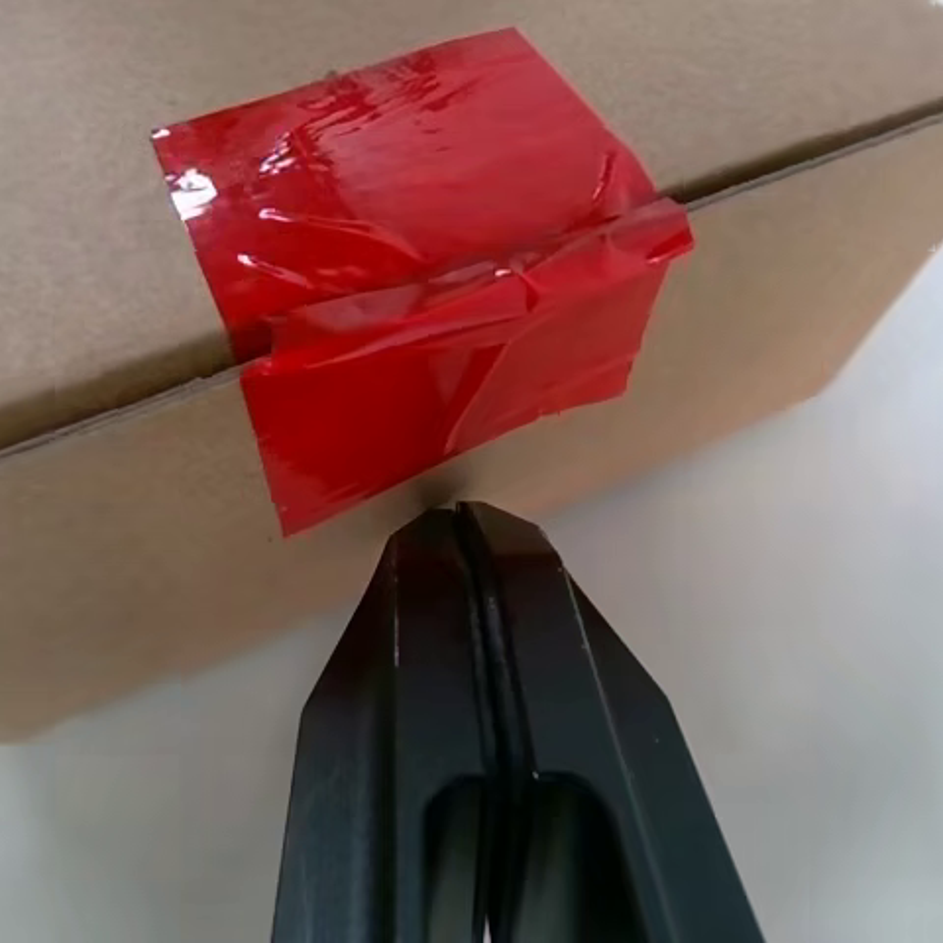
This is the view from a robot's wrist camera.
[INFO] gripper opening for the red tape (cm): 4.1
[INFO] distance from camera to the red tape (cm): 6.7
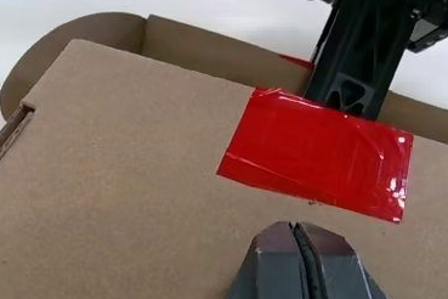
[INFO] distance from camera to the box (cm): 9.1
